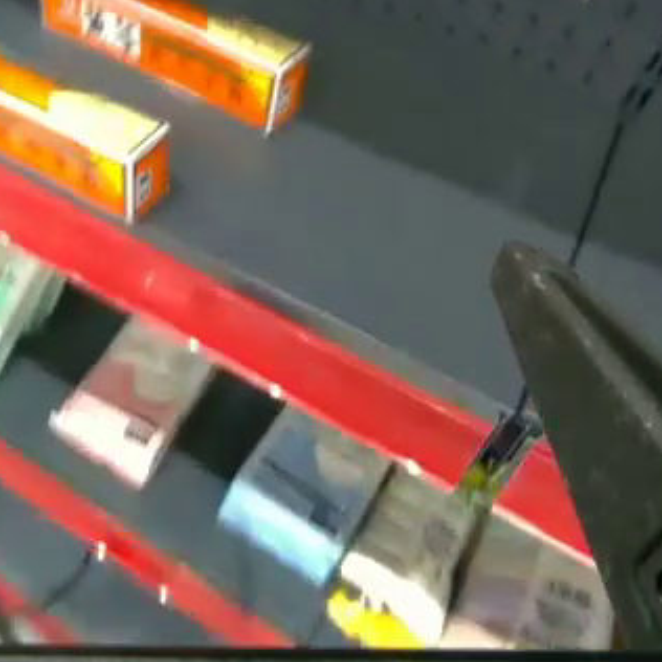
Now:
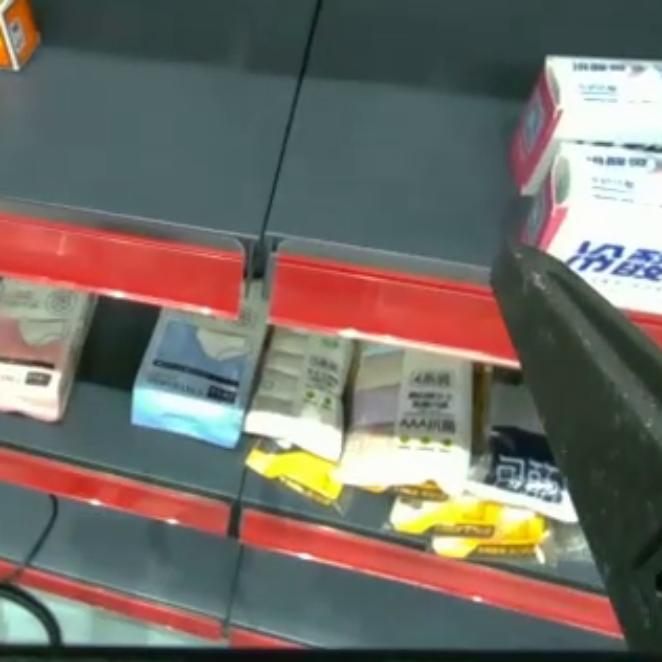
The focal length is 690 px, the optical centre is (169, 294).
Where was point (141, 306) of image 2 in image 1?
[265, 398]
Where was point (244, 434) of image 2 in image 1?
[336, 575]
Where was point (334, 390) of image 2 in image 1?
[446, 562]
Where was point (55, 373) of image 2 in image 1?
[156, 435]
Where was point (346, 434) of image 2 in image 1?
[449, 618]
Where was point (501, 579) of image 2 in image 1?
out of view
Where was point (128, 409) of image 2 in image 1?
[220, 501]
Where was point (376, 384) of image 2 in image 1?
[497, 572]
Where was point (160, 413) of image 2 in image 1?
[252, 518]
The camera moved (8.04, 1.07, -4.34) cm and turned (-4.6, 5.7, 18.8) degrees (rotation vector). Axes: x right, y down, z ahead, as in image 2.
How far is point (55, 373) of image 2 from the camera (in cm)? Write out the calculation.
In image 1: (156, 435)
Lens distortion: small
Without the rotation = (156, 435) rotated by (4.6, -5.7, -18.8) degrees = (126, 387)
Parallax in x = 126 − 55 = 71 px
Pixels from centre = 126 − 169 = -43 px
Depth = (focal length × move right − pixels from centre × move ahead) ÷ parallax = (690 × 8.04 − (-43) × (-4.34)) ÷ 71 = (5547.6 − 186.62) ÷ 71 = 5360.98 ÷ 71 = 75.5 cm
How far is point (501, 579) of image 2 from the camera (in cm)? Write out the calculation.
In image 1: out of view, so can't triangulate
Depth by eye ≈ 65.2 cm
